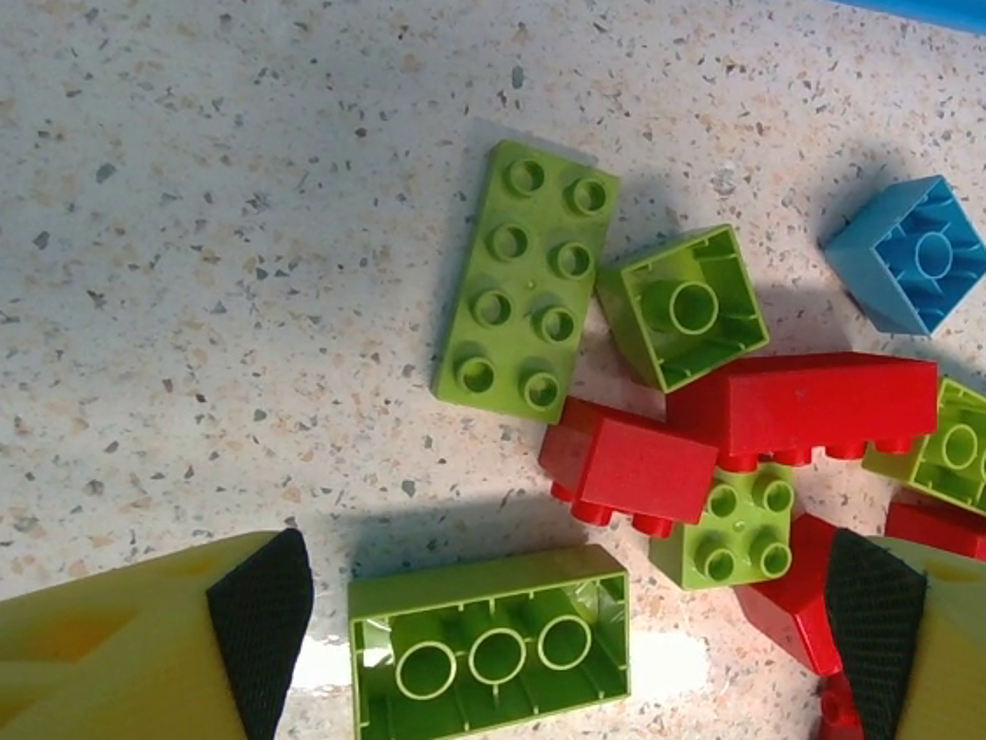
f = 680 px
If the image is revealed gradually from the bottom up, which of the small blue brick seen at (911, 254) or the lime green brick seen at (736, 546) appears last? the small blue brick
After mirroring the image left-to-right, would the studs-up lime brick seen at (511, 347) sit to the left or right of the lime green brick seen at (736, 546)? right
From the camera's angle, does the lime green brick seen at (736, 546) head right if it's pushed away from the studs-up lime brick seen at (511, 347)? yes
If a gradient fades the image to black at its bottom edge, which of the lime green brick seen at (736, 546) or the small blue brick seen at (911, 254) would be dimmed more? the lime green brick
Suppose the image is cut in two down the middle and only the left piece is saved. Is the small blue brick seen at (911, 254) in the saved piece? no
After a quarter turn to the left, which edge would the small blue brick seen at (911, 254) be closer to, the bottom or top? top
